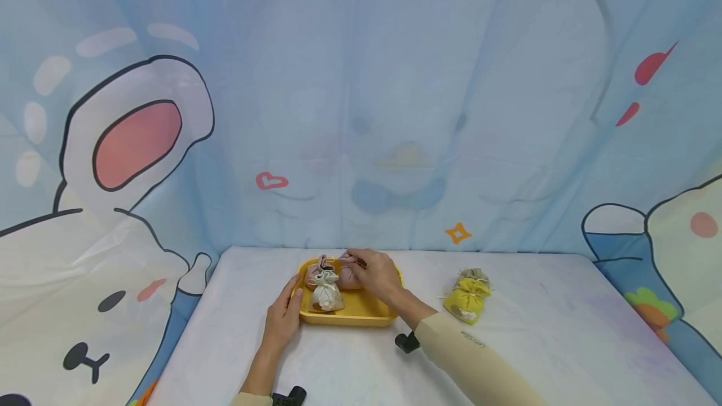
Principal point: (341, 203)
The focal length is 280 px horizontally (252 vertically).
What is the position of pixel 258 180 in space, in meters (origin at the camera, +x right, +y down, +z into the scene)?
(-0.178, -0.054, 0.592)

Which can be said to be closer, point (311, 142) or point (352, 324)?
point (311, 142)

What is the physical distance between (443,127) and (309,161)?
265 millimetres

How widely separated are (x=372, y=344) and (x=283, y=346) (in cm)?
18.6

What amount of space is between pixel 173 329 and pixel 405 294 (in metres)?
0.474

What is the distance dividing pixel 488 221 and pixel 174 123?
0.709 metres

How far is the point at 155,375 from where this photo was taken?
50.0 centimetres

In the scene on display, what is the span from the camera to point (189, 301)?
62.6cm

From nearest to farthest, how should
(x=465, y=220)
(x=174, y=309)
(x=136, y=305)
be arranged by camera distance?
(x=136, y=305) < (x=174, y=309) < (x=465, y=220)

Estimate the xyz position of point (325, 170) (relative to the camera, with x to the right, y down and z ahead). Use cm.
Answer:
(-3.5, -7.7, 59.2)

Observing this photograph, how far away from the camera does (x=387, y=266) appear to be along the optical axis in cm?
55.8

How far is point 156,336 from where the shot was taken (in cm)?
50.7

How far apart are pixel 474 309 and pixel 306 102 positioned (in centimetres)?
56.3

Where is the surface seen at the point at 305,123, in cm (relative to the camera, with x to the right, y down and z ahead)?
(-6.8, -16.3, 51.0)

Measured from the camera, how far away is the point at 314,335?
23.02 inches

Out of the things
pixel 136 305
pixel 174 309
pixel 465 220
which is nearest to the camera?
pixel 136 305

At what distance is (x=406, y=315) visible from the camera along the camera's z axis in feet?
1.589

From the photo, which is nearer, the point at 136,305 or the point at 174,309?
the point at 136,305

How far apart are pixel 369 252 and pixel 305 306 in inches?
8.59

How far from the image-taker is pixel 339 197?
649 millimetres

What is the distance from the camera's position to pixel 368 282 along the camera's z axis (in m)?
0.544

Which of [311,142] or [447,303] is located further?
[447,303]

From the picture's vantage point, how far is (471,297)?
0.583 meters
